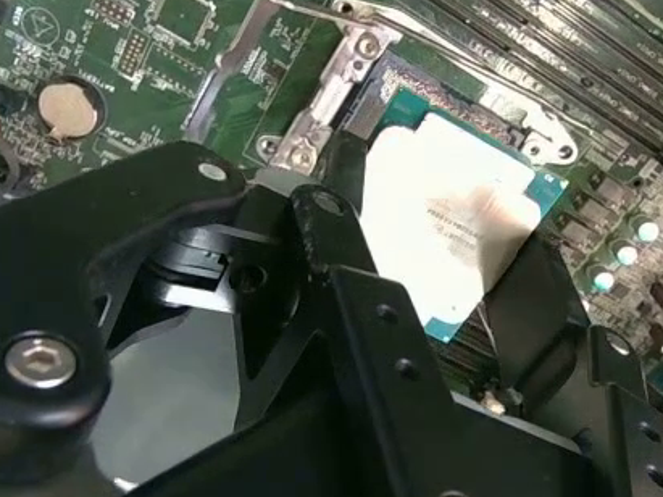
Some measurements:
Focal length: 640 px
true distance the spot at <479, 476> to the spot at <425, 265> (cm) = 8.6
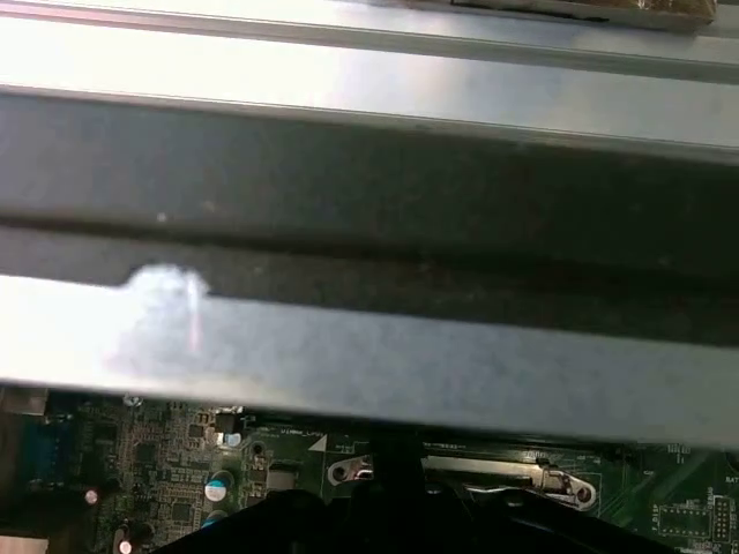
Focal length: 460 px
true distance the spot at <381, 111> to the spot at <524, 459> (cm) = 16.1
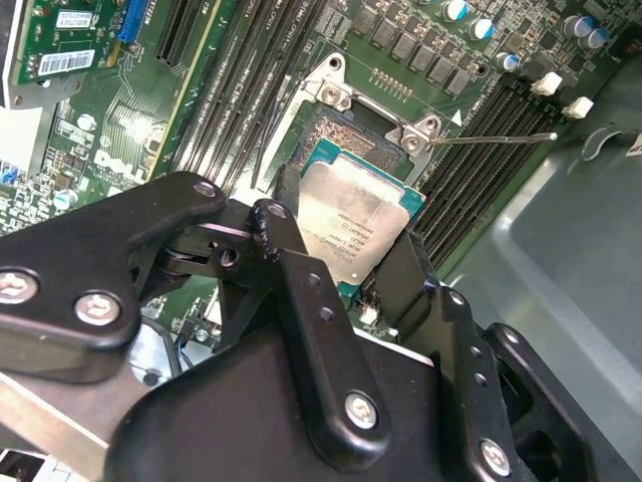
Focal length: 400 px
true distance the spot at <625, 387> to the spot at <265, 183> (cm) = 17.1
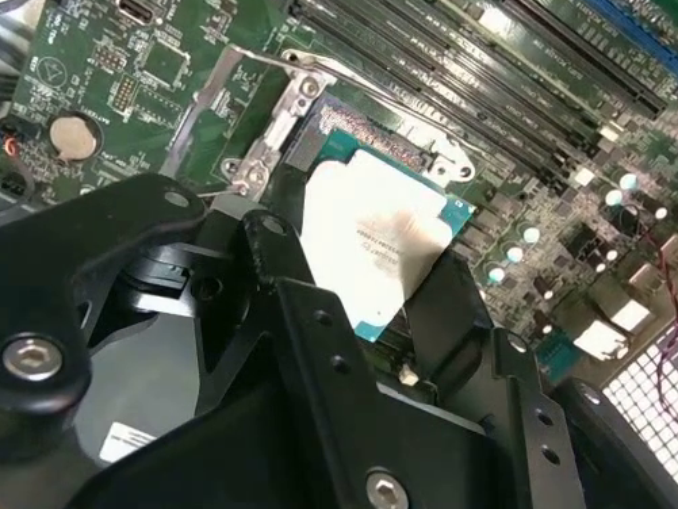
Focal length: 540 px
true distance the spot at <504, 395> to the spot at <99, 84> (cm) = 21.4
